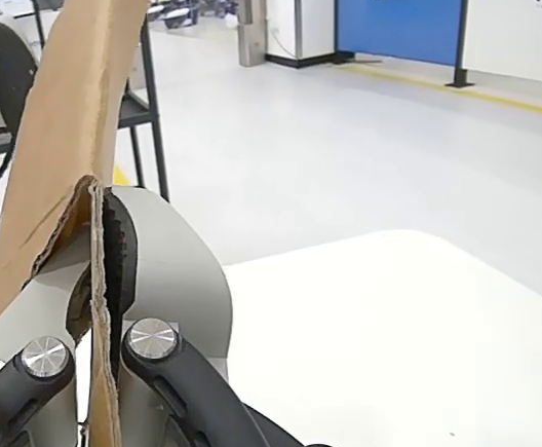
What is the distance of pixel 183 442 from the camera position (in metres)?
0.078

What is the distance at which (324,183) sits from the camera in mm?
2583

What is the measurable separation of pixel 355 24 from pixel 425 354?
4.431 m

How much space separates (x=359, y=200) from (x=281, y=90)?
1995mm

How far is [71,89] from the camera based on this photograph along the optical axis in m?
0.107

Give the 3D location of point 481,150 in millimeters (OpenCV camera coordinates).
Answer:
(1022, -353, 2825)

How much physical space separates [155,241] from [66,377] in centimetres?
3.5

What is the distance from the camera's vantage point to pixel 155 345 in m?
0.084

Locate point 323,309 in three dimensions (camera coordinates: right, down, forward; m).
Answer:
(0.047, 0.090, 0.533)

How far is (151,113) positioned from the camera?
1.258 meters

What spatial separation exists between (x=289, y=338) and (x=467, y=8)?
384.4 centimetres

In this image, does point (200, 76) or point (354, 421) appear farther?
point (200, 76)

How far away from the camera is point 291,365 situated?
46.4cm

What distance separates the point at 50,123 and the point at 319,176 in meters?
2.565

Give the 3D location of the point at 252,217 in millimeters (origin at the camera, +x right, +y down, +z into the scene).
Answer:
(-105, -10, 2298)

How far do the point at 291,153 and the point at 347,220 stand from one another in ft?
2.727

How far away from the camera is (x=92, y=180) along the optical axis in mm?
102

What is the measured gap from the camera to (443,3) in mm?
3863

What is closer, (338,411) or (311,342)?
(338,411)

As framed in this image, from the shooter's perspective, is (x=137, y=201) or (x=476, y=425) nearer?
(x=137, y=201)

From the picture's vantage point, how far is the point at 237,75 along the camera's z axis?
4719mm

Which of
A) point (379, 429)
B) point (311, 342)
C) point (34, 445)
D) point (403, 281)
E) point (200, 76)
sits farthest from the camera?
point (200, 76)

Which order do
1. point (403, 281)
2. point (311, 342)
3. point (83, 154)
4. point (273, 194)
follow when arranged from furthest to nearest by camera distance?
point (273, 194), point (403, 281), point (311, 342), point (83, 154)
